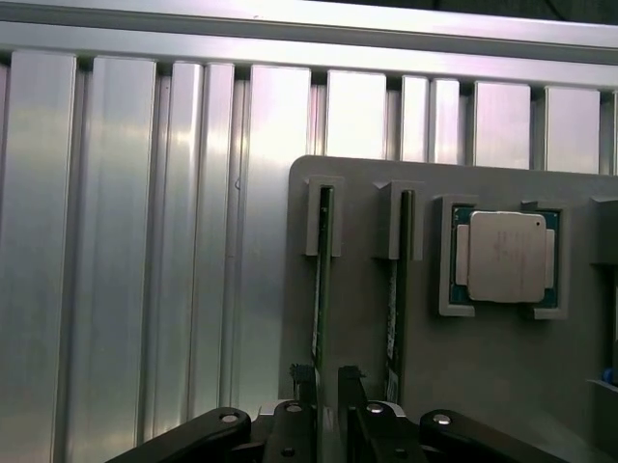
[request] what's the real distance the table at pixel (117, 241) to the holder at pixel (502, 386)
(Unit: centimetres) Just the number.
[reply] 20.8
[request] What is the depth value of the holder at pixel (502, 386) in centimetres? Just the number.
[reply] 19.0
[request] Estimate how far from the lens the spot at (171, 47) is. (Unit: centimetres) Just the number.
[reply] 19.5
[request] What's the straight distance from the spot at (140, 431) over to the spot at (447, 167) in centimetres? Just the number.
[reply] 20.5
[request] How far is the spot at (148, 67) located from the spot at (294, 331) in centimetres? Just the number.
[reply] 15.4
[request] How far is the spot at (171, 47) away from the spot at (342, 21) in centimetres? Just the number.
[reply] 9.0
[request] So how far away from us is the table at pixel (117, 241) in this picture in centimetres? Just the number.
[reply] 19.0
